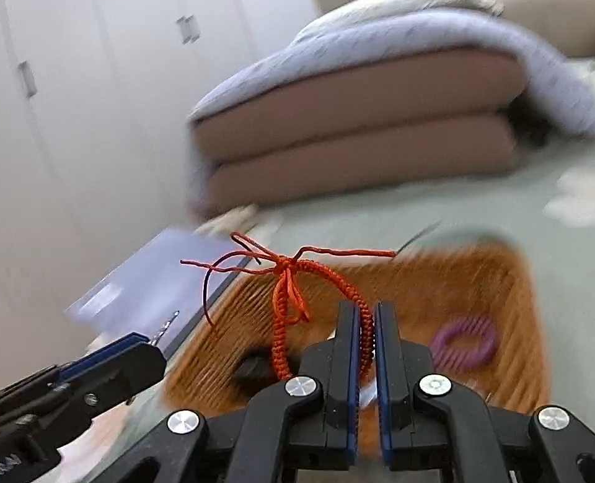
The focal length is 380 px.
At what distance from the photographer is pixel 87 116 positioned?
1.16 m

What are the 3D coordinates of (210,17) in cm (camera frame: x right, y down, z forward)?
(-48.9, -110.8, 166.0)

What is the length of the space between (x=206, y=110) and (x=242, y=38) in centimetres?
145.5

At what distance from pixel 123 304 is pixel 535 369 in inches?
19.08

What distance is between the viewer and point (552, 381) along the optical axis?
0.740 feet

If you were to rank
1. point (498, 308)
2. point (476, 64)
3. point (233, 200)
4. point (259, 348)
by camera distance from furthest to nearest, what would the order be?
point (233, 200)
point (476, 64)
point (259, 348)
point (498, 308)

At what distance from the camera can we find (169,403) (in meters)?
0.27

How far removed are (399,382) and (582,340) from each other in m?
0.27

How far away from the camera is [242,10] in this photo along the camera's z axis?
184.5 centimetres

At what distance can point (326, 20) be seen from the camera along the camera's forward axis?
3.682 ft

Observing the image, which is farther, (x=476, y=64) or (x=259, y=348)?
(x=476, y=64)

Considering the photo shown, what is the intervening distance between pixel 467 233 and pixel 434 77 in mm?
263

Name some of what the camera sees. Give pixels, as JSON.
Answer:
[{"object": "red cord bracelet", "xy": [307, 298]}, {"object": "purple ring", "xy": [466, 342]}]

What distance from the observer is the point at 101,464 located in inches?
12.25

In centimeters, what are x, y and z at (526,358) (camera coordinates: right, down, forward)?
(13.9, 7.7, 19.9)

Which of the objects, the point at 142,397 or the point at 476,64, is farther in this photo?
the point at 476,64

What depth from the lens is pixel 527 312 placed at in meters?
0.22

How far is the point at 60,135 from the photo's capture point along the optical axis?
1067 millimetres
